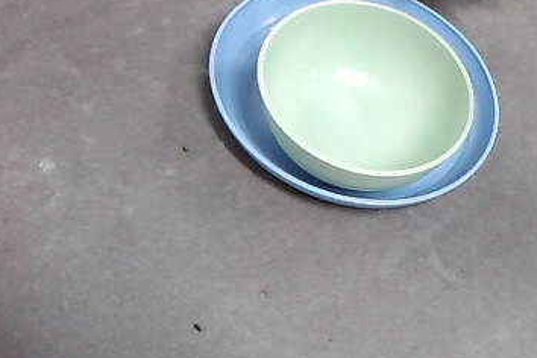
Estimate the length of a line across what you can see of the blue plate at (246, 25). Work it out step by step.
Physical span ≈ 19.7 cm
Opposite edges: (221, 27), (484, 159)
Span in the image = √((484 - 221)² + (159 - 27)²) = 294 px
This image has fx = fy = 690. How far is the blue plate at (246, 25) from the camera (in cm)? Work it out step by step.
Distance from the camera = focal length × physical span / span in the image = 690 × 19.7 / 294 = 46.2 cm
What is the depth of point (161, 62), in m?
0.467
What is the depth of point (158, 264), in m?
0.392
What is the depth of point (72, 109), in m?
0.432
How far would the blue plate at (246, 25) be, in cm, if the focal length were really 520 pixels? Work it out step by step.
Distance from the camera = focal length × physical span / span in the image = 520 × 19.7 / 294 = 34.8 cm
